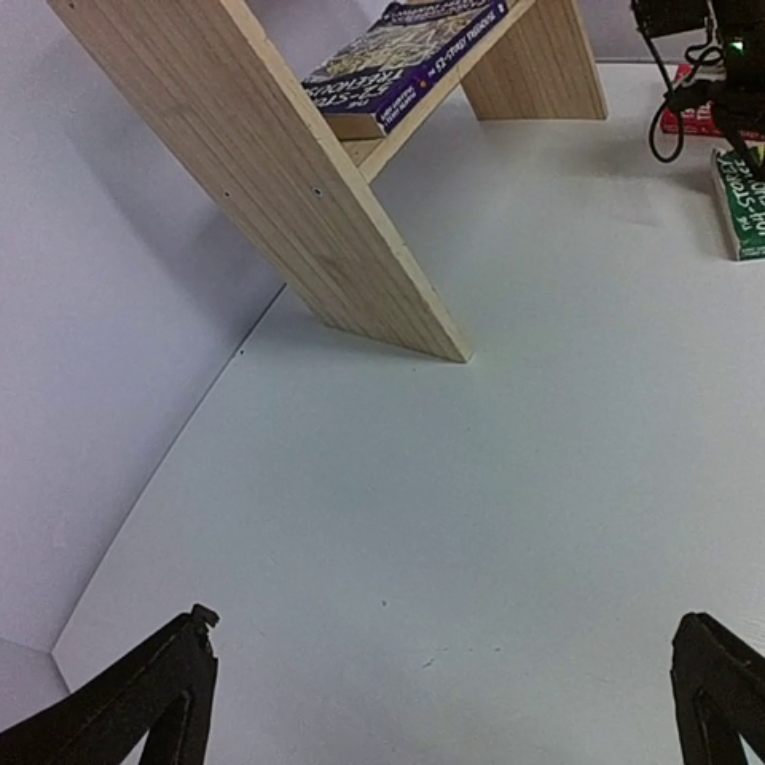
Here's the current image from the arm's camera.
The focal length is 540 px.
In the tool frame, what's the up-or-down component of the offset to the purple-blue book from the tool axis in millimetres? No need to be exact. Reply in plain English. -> You need 131 millimetres up.
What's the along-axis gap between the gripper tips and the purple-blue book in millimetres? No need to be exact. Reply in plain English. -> Still 360 millimetres.
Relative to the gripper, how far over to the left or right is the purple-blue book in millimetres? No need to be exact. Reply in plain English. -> About 55 millimetres left, I think.
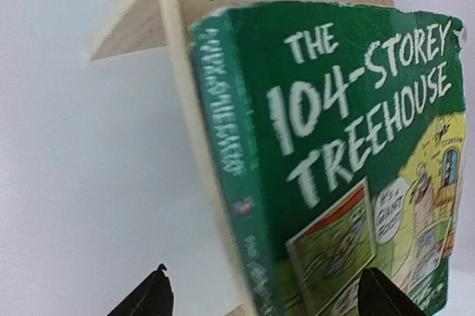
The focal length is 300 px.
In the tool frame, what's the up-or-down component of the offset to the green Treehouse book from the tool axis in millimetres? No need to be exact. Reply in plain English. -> You need 59 millimetres up.
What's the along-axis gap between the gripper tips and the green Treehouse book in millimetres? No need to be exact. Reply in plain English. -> Still 19 millimetres.
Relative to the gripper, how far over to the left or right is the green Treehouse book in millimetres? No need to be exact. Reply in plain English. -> About 20 millimetres right, I think.
